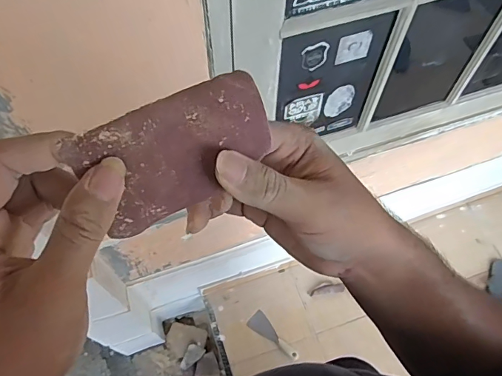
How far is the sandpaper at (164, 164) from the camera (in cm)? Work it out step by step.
Edges: (60, 162), (253, 81)
True size ≈ 10.5 cm
Size in the image = sqrt((253 - 60)^2 + (162 - 81)^2) = 209 px
Focal length ≈ 420 px
Distance = focal length * true size / size in the image = 420 * 10.5 / 209 = 21.1 cm
